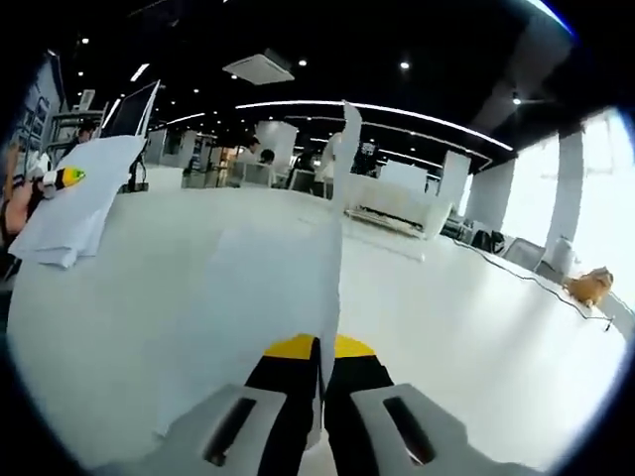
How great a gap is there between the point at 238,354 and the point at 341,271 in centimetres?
17.8

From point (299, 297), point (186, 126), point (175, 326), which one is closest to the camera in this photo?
point (175, 326)

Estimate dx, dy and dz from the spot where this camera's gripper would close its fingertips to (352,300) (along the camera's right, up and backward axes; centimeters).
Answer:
(2.3, -0.4, -7.3)

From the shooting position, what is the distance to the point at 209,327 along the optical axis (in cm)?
12.0

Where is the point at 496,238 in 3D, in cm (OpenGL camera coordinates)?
(247.1, 3.7, -211.3)

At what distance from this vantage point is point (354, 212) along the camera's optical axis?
26.72 inches

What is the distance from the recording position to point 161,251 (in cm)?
19.3

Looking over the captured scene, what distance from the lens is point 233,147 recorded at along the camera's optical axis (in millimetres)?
4357

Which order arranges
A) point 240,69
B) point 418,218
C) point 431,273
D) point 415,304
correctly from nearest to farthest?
point 415,304, point 431,273, point 418,218, point 240,69

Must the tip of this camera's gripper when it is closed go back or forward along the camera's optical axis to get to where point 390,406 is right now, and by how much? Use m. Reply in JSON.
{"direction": "back", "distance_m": 0.077}

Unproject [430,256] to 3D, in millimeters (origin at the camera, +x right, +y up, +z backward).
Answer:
(264, -36, -443)

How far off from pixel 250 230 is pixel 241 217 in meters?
0.082

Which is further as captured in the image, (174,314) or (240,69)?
(240,69)

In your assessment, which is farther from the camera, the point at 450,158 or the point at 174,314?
the point at 450,158

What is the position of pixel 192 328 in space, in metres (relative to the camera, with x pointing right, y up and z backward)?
(-0.084, -0.059, -0.113)

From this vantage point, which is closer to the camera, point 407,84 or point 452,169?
point 407,84

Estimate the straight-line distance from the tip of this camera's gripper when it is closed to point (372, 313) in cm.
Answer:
7.0

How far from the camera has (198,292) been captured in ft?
0.499

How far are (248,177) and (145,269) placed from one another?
2.880 m

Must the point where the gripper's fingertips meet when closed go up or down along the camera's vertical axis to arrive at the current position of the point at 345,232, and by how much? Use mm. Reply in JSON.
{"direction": "up", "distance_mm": 75}

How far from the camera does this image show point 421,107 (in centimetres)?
305.2

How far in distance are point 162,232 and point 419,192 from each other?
2.254 ft

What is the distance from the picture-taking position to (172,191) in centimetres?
53.2

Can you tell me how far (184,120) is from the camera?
161.60 inches

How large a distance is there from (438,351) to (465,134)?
5.307m

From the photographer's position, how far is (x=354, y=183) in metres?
0.713

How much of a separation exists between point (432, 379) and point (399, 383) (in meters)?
0.030
